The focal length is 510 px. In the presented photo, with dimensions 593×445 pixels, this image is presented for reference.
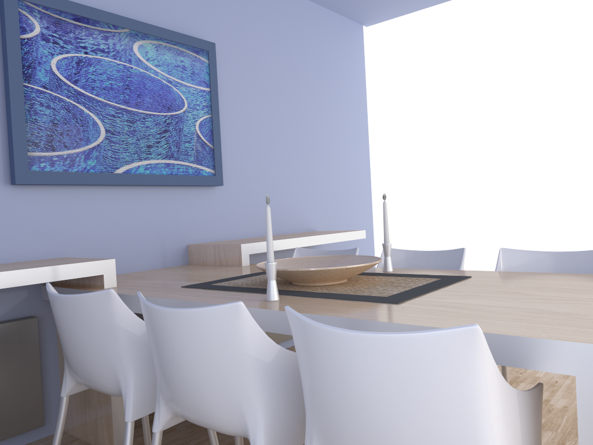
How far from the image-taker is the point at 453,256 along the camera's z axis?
2453 millimetres

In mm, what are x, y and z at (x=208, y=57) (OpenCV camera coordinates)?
(-550, -1030, 3200)

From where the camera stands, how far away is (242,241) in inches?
124

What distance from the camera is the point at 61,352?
2471 mm

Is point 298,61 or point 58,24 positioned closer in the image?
point 58,24

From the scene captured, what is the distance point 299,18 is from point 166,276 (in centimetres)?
248

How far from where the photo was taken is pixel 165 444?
7.49ft

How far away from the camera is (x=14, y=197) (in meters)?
2.36

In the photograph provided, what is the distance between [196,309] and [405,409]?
57cm

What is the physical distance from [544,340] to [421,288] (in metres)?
0.69

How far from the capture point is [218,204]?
3.32 meters

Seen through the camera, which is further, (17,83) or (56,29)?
(56,29)

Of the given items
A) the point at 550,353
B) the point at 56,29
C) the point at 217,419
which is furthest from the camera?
the point at 56,29

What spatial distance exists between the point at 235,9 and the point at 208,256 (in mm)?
1722

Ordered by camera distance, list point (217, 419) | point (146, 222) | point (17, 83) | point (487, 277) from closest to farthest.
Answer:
point (217, 419), point (487, 277), point (17, 83), point (146, 222)

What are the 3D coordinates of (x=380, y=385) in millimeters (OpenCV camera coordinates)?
(156, 302, 954)

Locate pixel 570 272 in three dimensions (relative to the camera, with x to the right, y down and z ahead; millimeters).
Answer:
(1145, 210, 2150)

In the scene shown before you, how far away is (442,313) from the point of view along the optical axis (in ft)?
4.34

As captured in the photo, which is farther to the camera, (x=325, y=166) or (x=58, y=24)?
(x=325, y=166)

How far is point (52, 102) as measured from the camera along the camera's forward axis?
2438 millimetres

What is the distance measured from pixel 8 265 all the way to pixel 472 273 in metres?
1.92

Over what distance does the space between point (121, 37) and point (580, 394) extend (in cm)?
264

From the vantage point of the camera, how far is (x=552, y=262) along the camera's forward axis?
2.20 m
